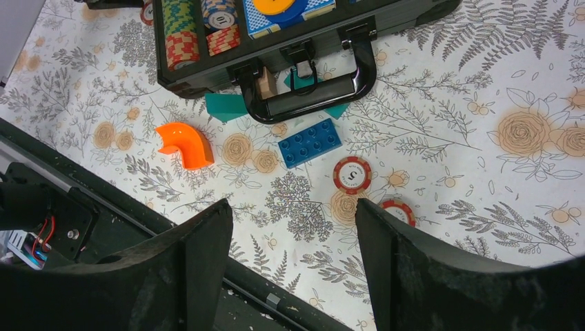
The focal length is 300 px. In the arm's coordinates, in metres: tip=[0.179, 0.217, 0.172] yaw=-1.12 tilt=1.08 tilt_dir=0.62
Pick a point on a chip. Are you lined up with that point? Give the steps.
Chip: at (352, 170)
Spot straight below the gripper: (346, 214)
Gap right in the picture ≈ 0.007 m
Gap up in the picture ≈ 0.045 m
Picture right, in the arm's axes = (cos(yaw), sin(yaw)) = (cos(-1.12), sin(-1.12)) = (0.436, -0.900)
Picture up, in the arm's axes = (-sin(yaw), cos(yaw)) = (0.900, 0.436)
Move = gap right × picture right + gap up × picture up = 0.007 × (0.436, -0.900) + 0.045 × (0.900, 0.436) = (0.044, 0.013) m
Target = tip + move = (0.179, 0.217) + (0.044, 0.013) = (0.223, 0.230) m
Length of the move = √(0.044² + 0.013²) = 0.046 m
Lined up (within 0.02 m)? 0.046 ≥ 0.02, so no
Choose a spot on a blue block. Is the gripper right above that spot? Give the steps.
Blue block: at (315, 141)
Spot straight below the gripper: (346, 214)
Gap right in the picture ≈ -0.028 m
Gap up in the picture ≈ 0.077 m
Picture right, in the arm's axes = (cos(yaw), sin(yaw)) = (cos(-1.12), sin(-1.12)) = (0.436, -0.900)
Picture up, in the arm's axes = (-sin(yaw), cos(yaw)) = (0.900, 0.436)
Move = gap right × picture right + gap up × picture up = -0.028 × (0.436, -0.900) + 0.077 × (0.900, 0.436) = (0.057, 0.059) m
Target = tip + move = (0.179, 0.217) + (0.057, 0.059) = (0.236, 0.276) m
Length of the move = √(0.057² + 0.059²) = 0.082 m
Lined up (within 0.02 m)? 0.082 ≥ 0.02, so no
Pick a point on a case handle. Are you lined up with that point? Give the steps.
Case handle: at (340, 89)
Spot straight below the gripper: (346, 214)
Gap right in the picture ≈ 0.005 m (as if seen from straight overhead; perspective puts the point's pixel left of the landing spot)
Gap up in the picture ≈ 0.118 m
Picture right, in the arm's axes = (cos(yaw), sin(yaw)) = (cos(-1.12), sin(-1.12)) = (0.436, -0.900)
Picture up, in the arm's axes = (-sin(yaw), cos(yaw)) = (0.900, 0.436)
Move = gap right × picture right + gap up × picture up = 0.005 × (0.436, -0.900) + 0.118 × (0.900, 0.436) = (0.108, 0.047) m
Target = tip + move = (0.179, 0.217) + (0.108, 0.047) = (0.287, 0.264) m
Length of the move = √(0.108² + 0.047²) = 0.118 m
Lined up (within 0.02 m)? 0.118 ≥ 0.02, so no
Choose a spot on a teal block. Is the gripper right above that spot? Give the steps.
Teal block: at (226, 106)
Spot straight below the gripper: (346, 214)
Gap right in the picture ≈ -0.130 m
Gap up in the picture ≈ 0.125 m
Picture right, in the arm's axes = (cos(yaw), sin(yaw)) = (cos(-1.12), sin(-1.12)) = (0.436, -0.900)
Picture up, in the arm's axes = (-sin(yaw), cos(yaw)) = (0.900, 0.436)
Move = gap right × picture right + gap up × picture up = -0.130 × (0.436, -0.900) + 0.125 × (0.900, 0.436) = (0.056, 0.172) m
Target = tip + move = (0.179, 0.217) + (0.056, 0.172) = (0.235, 0.389) m
Length of the move = √(0.056² + 0.172²) = 0.181 m
Lined up (within 0.02 m)? 0.181 ≥ 0.02, so no
